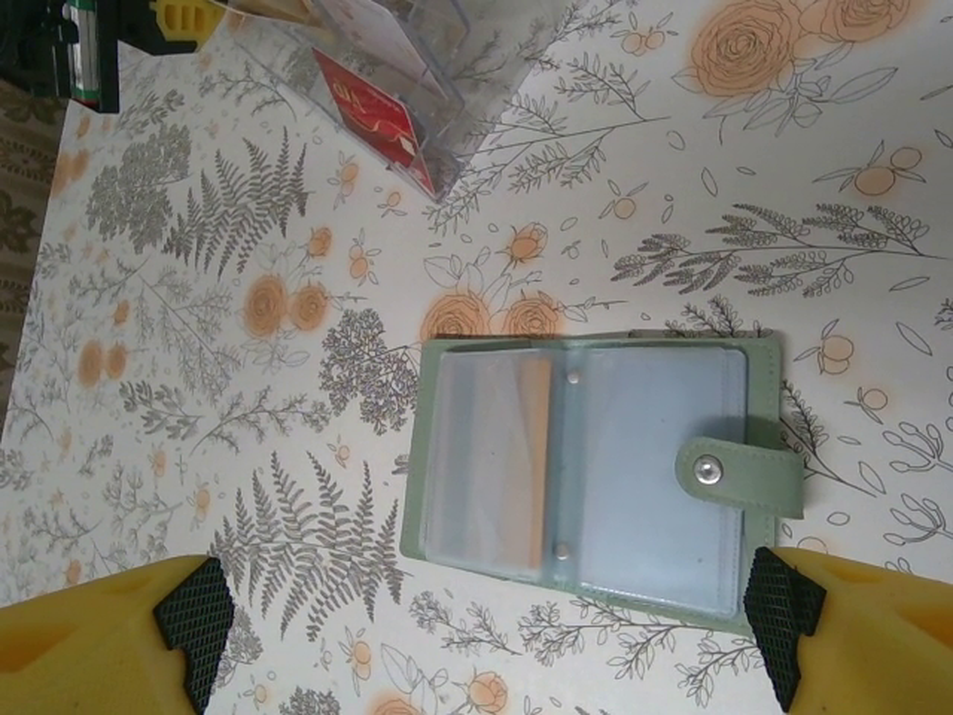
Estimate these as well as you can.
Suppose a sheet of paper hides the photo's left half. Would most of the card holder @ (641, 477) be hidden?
No
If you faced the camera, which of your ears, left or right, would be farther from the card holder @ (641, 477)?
Right
